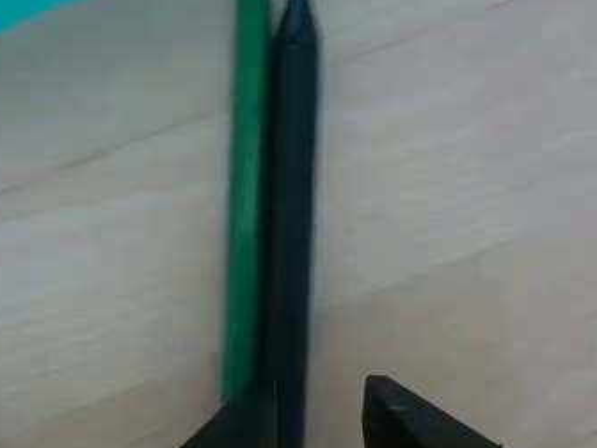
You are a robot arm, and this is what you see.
**Distance of the slim dark stick near (x=290, y=153) from the gripper fingertips? Reply in plain English.**
Around 5.0 cm to the slim dark stick near (x=290, y=153).

